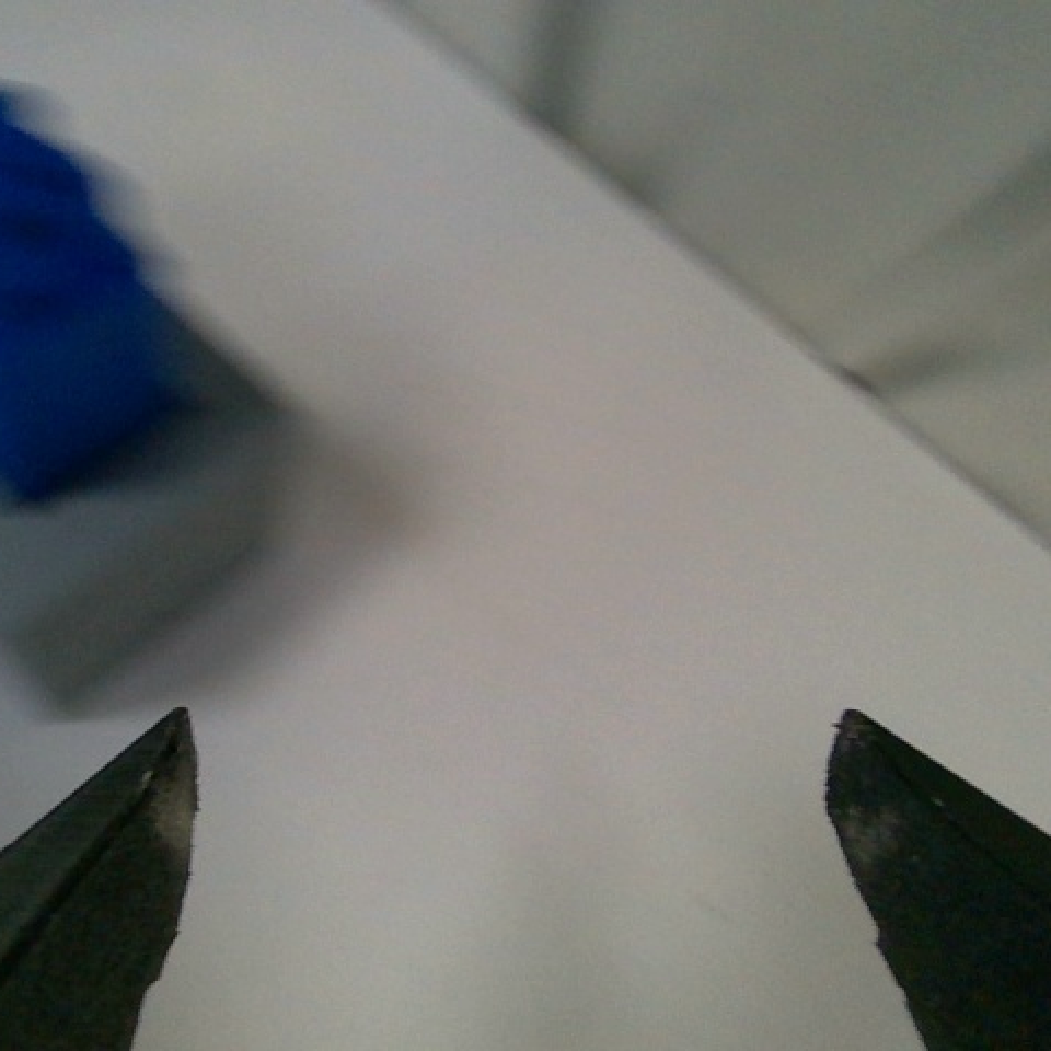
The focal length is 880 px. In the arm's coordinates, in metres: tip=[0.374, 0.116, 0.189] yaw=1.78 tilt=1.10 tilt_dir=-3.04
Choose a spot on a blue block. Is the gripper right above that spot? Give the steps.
Blue block: pixel (7, 309)
Spot straight below the gripper: (308, 938)
Gap right in the image: about -0.082 m
Gap up in the image: about 0.087 m
Image right, in the arm's axes = (cos(yaw), sin(yaw)) = (cos(1.78), sin(1.78)) = (-0.208, 0.978)
Image up, in the arm's axes = (-sin(yaw), cos(yaw)) = (-0.978, -0.208)
Move = gap right * image right + gap up * image up = -0.082 * (-0.208, 0.978) + 0.087 * (-0.978, -0.208) = (-0.068, -0.098) m
New position = tip + move = (0.374, 0.116) + (-0.068, -0.098) = (0.306, 0.018) m
Distance to move = sqrt((-0.068)^2 + (-0.098)^2) = 0.119 m
Lined up (within 0.02 m)? 0.119 >= 0.02, so no
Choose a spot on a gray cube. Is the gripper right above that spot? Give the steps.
Gray cube: pixel (95, 581)
Spot straight below the gripper: (308, 938)
Gap right in the image: about -0.066 m
Gap up in the image: about 0.064 m
Image right, in the arm's axes = (cos(yaw), sin(yaw)) = (cos(1.78), sin(1.78)) = (-0.208, 0.978)
Image up, in the arm's axes = (-sin(yaw), cos(yaw)) = (-0.978, -0.208)
Move = gap right * image right + gap up * image up = -0.066 * (-0.208, 0.978) + 0.064 * (-0.978, -0.208) = (-0.049, -0.078) m
New position = tip + move = (0.374, 0.116) + (-0.049, -0.078) = (0.325, 0.038) m
Distance to move = sqrt((-0.049)^2 + (-0.078)^2) = 0.092 m
Lined up (within 0.02 m)? 0.092 >= 0.02, so no
